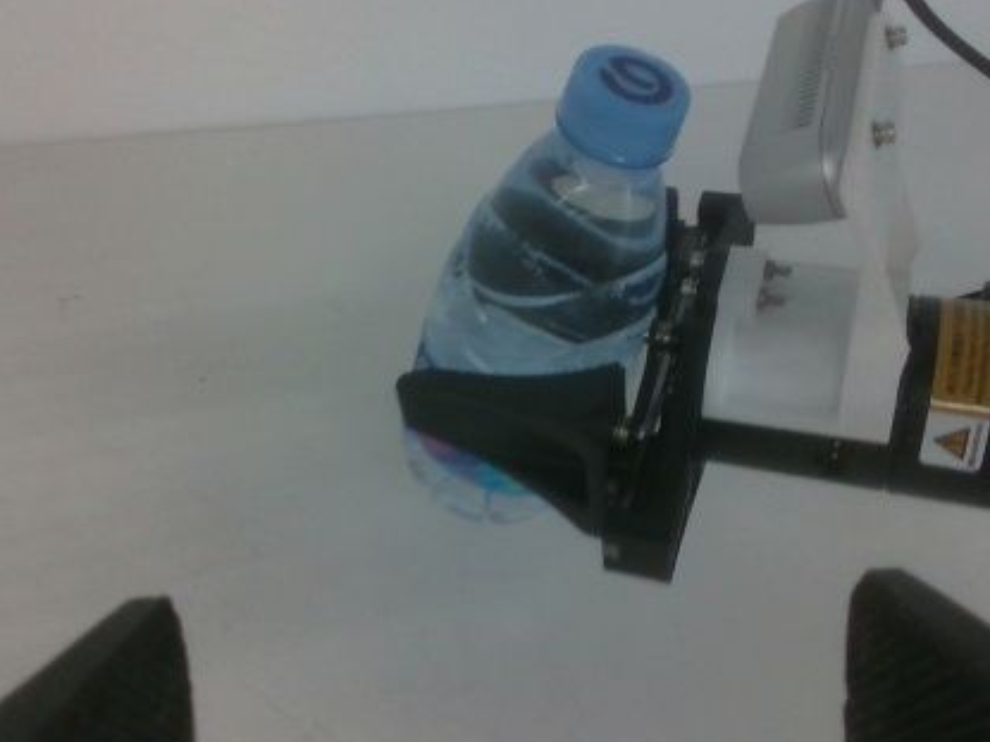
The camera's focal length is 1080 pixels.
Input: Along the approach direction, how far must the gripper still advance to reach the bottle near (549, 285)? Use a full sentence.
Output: Only counting the approach direction, the bottle near (549, 285) is forward of the fingertip plane by 7.2in.
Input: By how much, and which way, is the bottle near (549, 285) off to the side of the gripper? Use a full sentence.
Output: The left-right offset of the bottle near (549, 285) with respect to the end effector is 0.4in to the right.
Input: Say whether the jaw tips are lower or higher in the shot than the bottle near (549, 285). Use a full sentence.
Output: In the shot, the jaw tips appear lower than the bottle near (549, 285).
